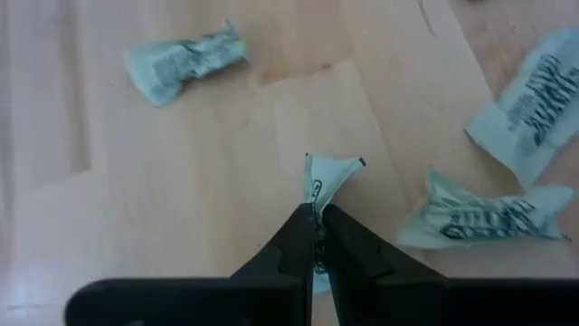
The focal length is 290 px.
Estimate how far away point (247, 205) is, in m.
0.120
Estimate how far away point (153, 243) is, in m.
0.124
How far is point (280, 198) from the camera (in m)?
0.119
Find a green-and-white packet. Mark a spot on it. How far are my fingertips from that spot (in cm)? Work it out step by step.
Where the fingertips would meet: at (319, 217), depth ~ 11.0 cm
Green-and-white packet: at (164, 63), depth ~ 13.2 cm
Forward = object depth - fingertip depth = 13.2 - 11.0 = 2.2 cm
Right of the fingertips ~ -6.8 cm
Down from the fingertips ~ -6.5 cm
Total distance = sqrt(forward**2 + right**2 + down**2) = sqrt(2.2**2 + (-6.8)**2 + (-6.5)**2) = 9.7 cm
